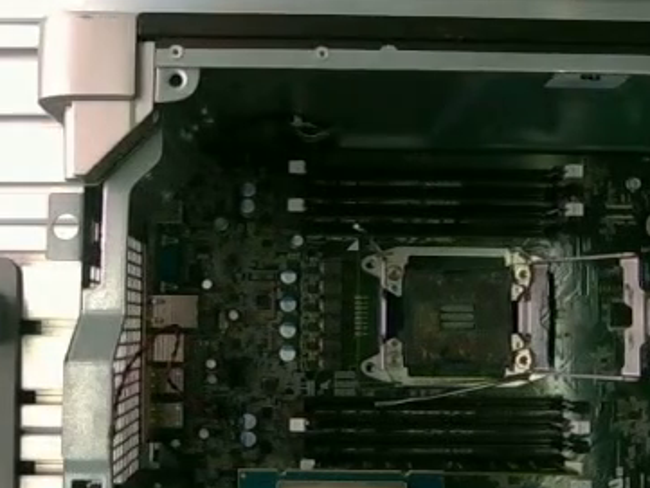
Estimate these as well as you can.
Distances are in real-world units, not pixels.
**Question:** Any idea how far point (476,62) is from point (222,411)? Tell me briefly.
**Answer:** 22.4 cm or so.

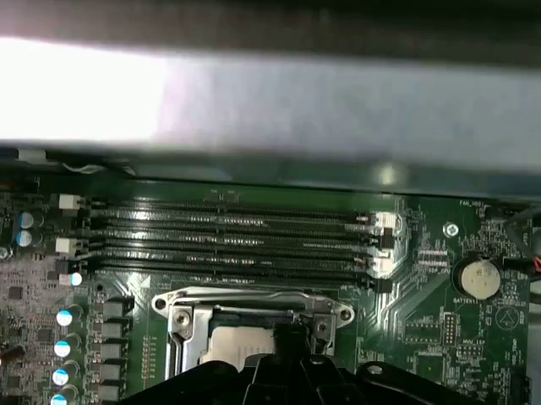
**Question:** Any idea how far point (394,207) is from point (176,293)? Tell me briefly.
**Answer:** 12.0 cm or so.

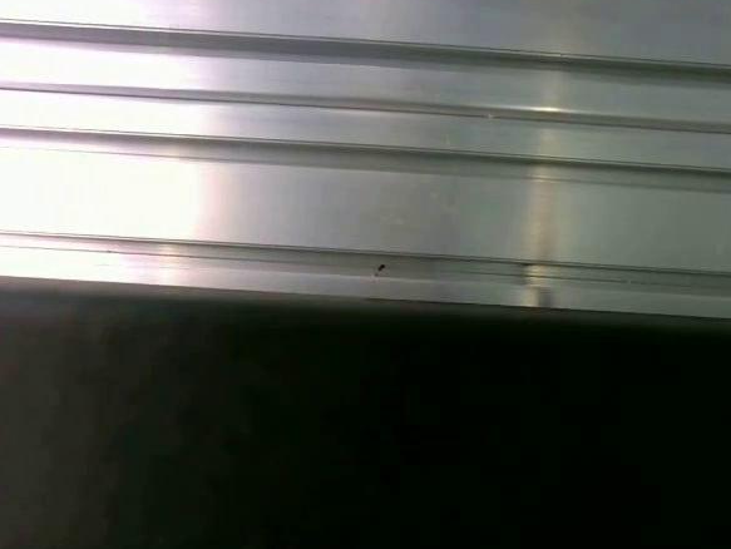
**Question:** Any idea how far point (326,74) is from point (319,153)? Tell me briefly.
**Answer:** 2.9 cm or so.

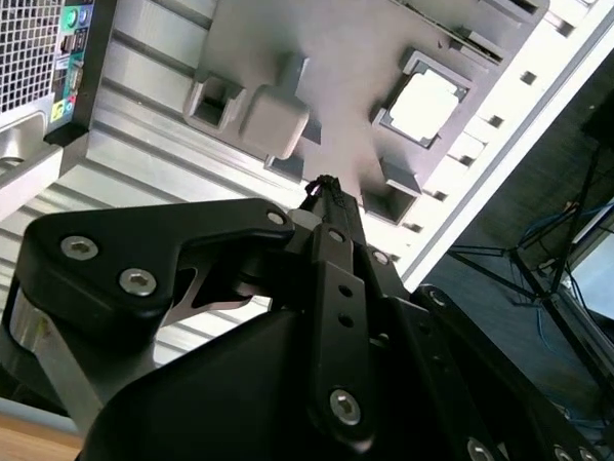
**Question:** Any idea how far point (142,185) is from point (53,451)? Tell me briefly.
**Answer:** 77.7 cm or so.

